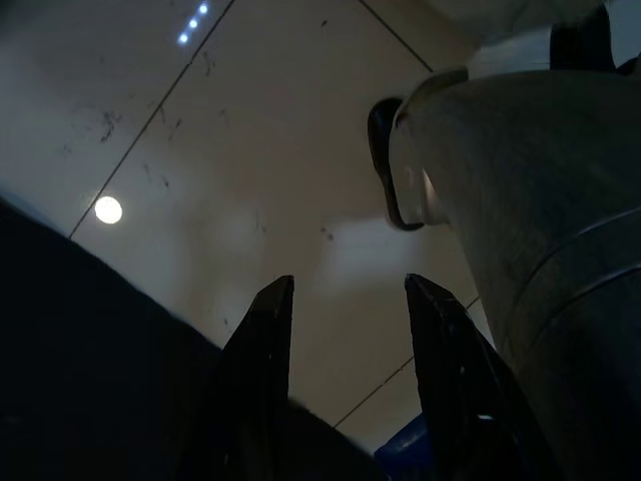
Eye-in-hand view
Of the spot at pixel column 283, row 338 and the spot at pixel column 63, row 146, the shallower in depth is the spot at pixel column 283, row 338.
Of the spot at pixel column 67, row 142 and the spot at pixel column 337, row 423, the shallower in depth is the spot at pixel column 67, row 142.
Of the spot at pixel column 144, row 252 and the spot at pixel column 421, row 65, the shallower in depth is the spot at pixel column 421, row 65.
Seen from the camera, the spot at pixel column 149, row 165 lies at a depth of 23.4 inches.
